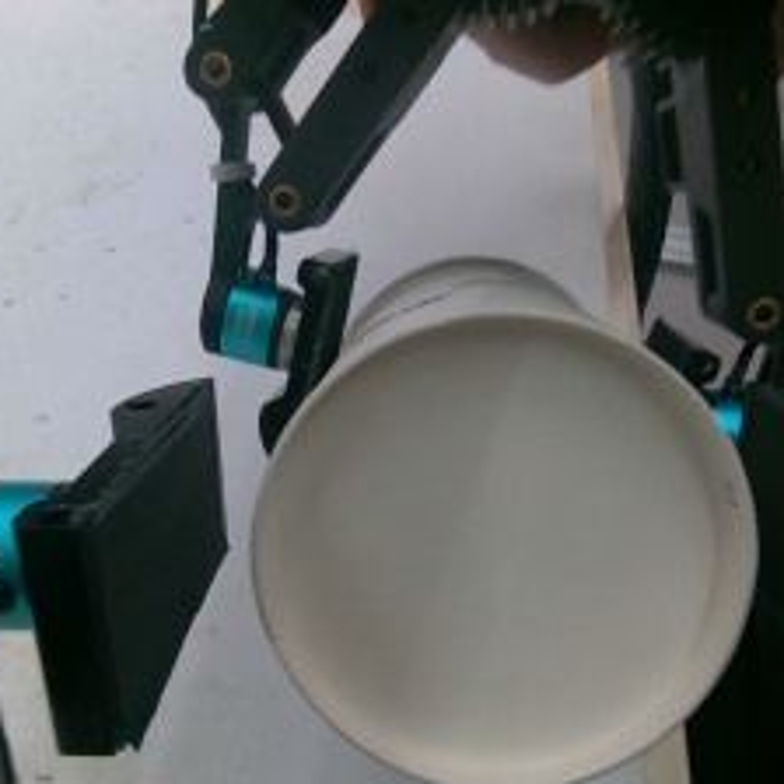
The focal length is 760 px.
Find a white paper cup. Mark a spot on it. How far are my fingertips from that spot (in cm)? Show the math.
Where the fingertips would meet: pixel (479, 461), depth ~ 11.2 cm
White paper cup: pixel (505, 516), depth ~ 8.0 cm
Ahead = object depth - fingertip depth = 8.0 - 11.2 = -3.2 cm
Right of the fingertips ~ 0.0 cm
Down from the fingertips ~ 0.4 cm
Distance = sqrt(ahead**2 + right**2 + down**2) = sqrt((-3.2)**2 + 0.0**2 + 0.4**2) = 3.2 cm
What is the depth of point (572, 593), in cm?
8.1
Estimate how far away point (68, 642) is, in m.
0.075
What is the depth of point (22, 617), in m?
0.077
